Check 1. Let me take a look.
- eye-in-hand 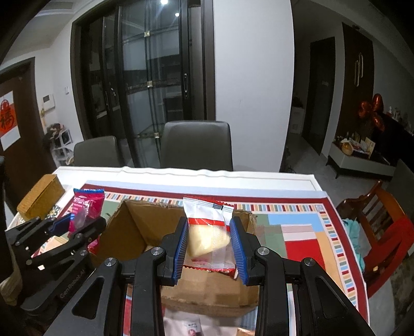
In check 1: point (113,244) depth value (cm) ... 22.0
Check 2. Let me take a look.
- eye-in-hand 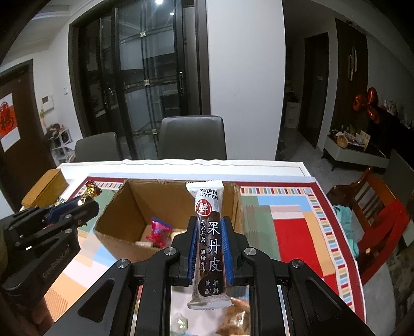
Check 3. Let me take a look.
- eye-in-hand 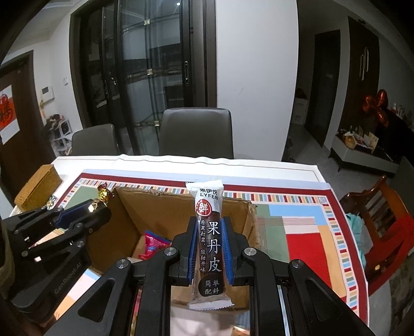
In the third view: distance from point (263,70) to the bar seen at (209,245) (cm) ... 119.5
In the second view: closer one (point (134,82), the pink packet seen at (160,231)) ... pink packet seen at (160,231)
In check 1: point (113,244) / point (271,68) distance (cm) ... 128.2
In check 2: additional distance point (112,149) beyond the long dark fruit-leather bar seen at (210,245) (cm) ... 65.4
